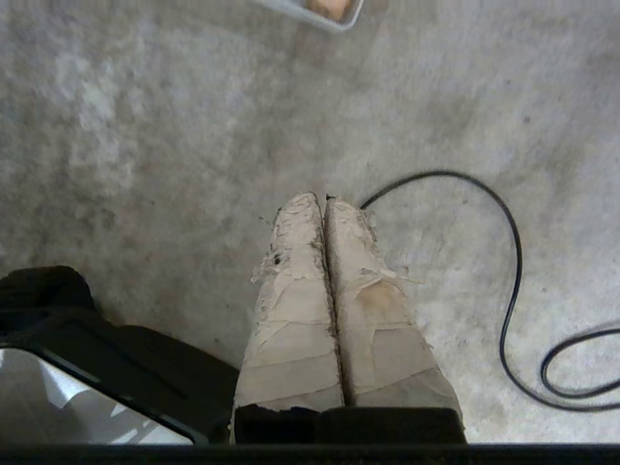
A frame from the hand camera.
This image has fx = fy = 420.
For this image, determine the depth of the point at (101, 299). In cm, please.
54.2cm
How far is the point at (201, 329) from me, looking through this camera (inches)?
21.8in
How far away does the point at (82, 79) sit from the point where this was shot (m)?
0.482m
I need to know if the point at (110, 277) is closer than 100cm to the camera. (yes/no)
Yes
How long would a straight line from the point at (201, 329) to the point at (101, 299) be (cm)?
14.1cm
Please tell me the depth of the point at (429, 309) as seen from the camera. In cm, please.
55.2cm
